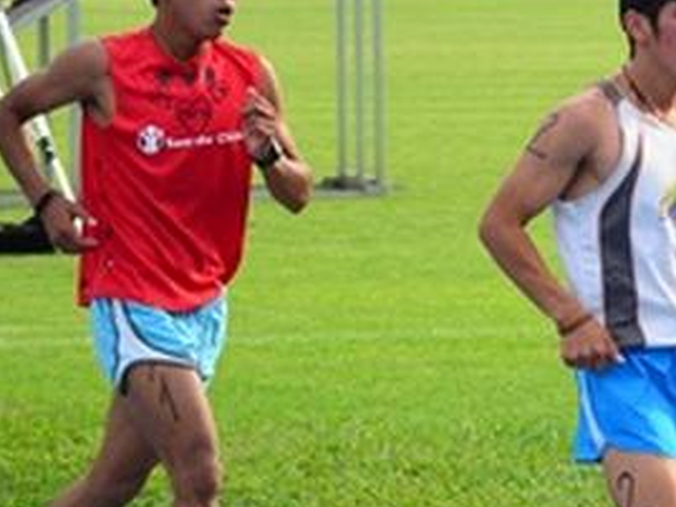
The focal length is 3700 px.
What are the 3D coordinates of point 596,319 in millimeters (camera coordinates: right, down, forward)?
(597, 151, 8531)

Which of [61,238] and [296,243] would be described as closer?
[61,238]

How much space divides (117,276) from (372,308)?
875 cm

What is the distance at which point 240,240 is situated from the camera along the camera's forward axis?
947 cm

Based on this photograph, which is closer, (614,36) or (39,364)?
(39,364)

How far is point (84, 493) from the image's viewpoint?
961 cm

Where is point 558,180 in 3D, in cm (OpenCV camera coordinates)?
(51, -17, 851)

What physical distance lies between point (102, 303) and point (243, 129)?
58 centimetres

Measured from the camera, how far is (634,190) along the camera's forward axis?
8.53 metres

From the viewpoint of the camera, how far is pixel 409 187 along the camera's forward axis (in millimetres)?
25523

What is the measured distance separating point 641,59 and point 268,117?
105 cm

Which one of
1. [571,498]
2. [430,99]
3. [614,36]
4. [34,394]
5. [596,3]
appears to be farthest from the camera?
[596,3]

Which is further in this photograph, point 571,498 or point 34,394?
point 34,394

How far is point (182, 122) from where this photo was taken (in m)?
9.27

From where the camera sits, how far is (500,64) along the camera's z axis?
137ft

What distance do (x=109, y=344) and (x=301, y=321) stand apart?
27.0 feet

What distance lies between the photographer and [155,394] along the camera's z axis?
9.17m

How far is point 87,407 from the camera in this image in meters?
14.2

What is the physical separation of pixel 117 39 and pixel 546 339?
23.9 feet

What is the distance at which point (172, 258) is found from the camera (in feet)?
30.5

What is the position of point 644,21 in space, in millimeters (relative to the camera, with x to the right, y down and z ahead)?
(705, -534, 8510)

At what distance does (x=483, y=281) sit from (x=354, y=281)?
697 millimetres

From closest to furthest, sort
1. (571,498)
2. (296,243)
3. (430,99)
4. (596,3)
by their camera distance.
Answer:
(571,498)
(296,243)
(430,99)
(596,3)
